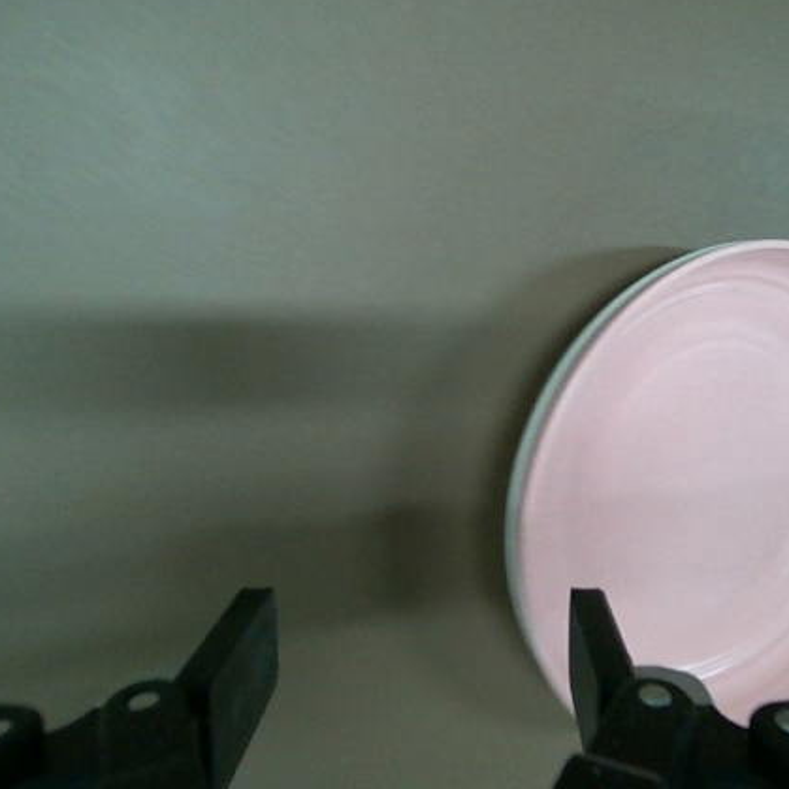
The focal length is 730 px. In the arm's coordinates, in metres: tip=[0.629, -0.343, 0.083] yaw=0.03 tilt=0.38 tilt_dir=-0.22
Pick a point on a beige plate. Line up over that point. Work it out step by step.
Beige plate: at (516, 496)
Where the gripper would land: (342, 489)
Gap right in the image ≈ 0.057 m
Gap up in the image ≈ -0.006 m
Image right, in the arm's axes = (cos(yaw), sin(yaw)) = (cos(0.03), sin(0.03)) = (1.000, 0.030)
Image up, in the arm's axes = (-sin(yaw), cos(yaw)) = (-0.030, 1.000)
Move = gap right * image right + gap up * image up = 0.057 * (1.000, 0.030) + (-0.006) * (-0.030, 1.000) = (0.057, -0.004) m
New position = tip + move = (0.629, -0.343) + (0.057, -0.004) = (0.686, -0.347) m
Distance to move = sqrt(0.057^2 + (-0.004)^2) = 0.057 m
Lined up to begin with (within 0.02 m)? 0.057 >= 0.02, so no
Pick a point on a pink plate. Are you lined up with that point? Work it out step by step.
Pink plate: at (744, 471)
Where the gripper would land: (342, 489)
Gap right in the image ≈ 0.163 m
Gap up in the image ≈ -0.016 m (as if seen from straight overhead; perspective puts the point's pixel above the landing spot)
Image right, in the arm's axes = (cos(yaw), sin(yaw)) = (cos(0.03), sin(0.03)) = (1.000, 0.030)
Image up, in the arm's axes = (-sin(yaw), cos(yaw)) = (-0.030, 1.000)
Move = gap right * image right + gap up * image up = 0.163 * (1.000, 0.030) + (-0.016) * (-0.030, 1.000) = (0.163, -0.011) m
New position = tip + move = (0.629, -0.343) + (0.163, -0.011) = (0.792, -0.354) m
Distance to move = sqrt(0.163^2 + (-0.011)^2) = 0.163 m
Lined up (within 0.02 m)? 0.163 >= 0.02, so no
